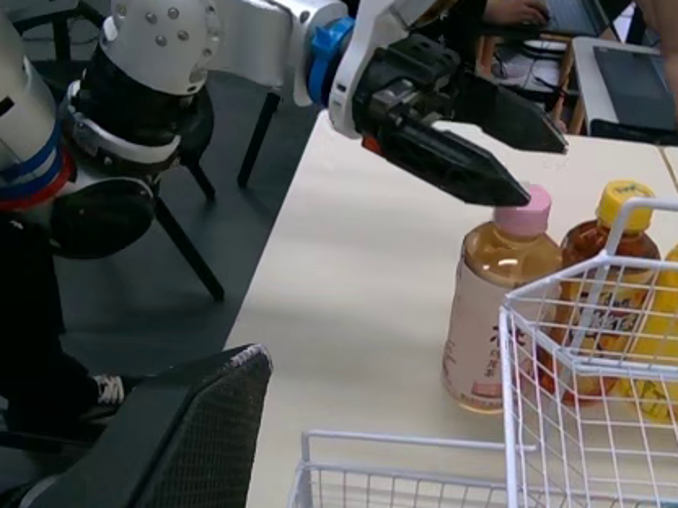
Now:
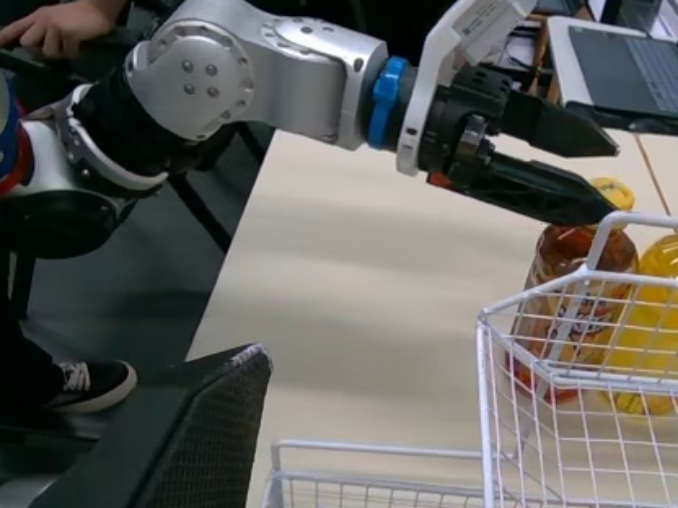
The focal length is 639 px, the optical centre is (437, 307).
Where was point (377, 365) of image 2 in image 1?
[403, 366]
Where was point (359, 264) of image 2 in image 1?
[386, 270]
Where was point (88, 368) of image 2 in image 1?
[122, 382]
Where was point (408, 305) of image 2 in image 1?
[434, 309]
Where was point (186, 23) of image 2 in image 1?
moved
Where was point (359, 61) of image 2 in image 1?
moved
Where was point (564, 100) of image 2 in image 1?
[589, 118]
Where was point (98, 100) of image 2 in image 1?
moved
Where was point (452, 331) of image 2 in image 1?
hidden
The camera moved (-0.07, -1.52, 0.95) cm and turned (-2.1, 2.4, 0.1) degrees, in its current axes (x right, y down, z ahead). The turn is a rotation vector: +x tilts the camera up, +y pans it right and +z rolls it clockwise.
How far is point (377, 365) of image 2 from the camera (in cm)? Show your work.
Same point in image 1: (403, 366)
Lens distortion: small
With the camera's turn undone = (403, 366) rotated by (2.1, -2.4, -0.1) degrees = (376, 343)
Parallax in y = 343 - 365 = -22 px
Pixels from centre = 343 - 307 = 36 px
Depth = (focal length * move down - pixels from centre * move ahead) / parallax = (639 * (-1.52) - 36 * 0.95) / (-22) = (-971.28 - 34.2) / (-22) = -1005.48 / (-22) = 45.7 cm
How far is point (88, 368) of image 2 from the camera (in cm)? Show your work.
Same point in image 1: (122, 382)
Lens distortion: small
With the camera's turn undone = (122, 382) rotated by (2.1, -2.4, -0.1) degrees = (89, 360)
Parallax in y = 360 - 368 = -8 px, too small to triangulate
Estimated depth ≈ 120.7 cm
